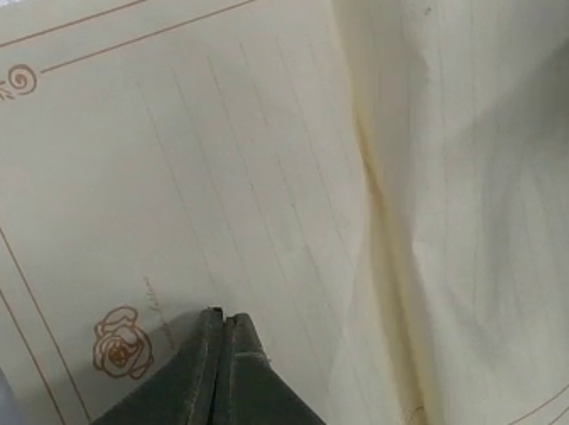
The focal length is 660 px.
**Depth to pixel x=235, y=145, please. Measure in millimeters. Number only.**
150

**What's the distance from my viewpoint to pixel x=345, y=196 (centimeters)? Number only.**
16.4

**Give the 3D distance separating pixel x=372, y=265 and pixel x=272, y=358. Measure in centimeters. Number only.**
3.5

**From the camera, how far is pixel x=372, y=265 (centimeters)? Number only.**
16.8

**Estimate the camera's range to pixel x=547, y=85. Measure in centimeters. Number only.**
18.5

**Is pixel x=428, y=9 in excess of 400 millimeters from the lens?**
No.

